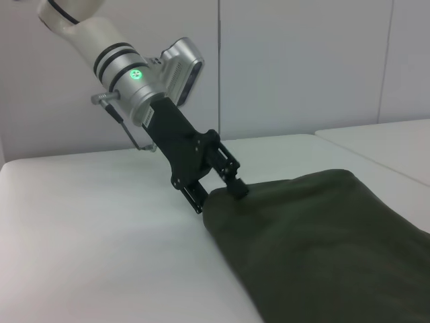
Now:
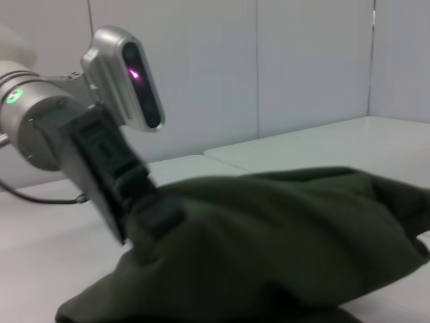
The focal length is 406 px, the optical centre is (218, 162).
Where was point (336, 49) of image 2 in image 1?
out of view
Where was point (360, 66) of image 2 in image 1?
out of view
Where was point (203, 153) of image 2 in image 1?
[314, 133]
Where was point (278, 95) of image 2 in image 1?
[407, 77]
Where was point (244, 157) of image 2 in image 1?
[361, 142]
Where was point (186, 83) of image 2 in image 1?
[306, 56]
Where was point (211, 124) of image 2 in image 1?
[327, 103]
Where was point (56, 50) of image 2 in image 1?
[182, 16]
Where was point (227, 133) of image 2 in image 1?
[343, 114]
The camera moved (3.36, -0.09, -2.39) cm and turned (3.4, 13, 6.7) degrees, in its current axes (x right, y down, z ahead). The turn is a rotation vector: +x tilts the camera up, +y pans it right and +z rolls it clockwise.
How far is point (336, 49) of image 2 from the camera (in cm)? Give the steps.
In image 1: out of view, so can't triangulate
Depth ≈ 112.4 cm
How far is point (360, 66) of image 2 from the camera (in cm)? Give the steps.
In image 1: out of view, so can't triangulate
Depth ≈ 118.7 cm
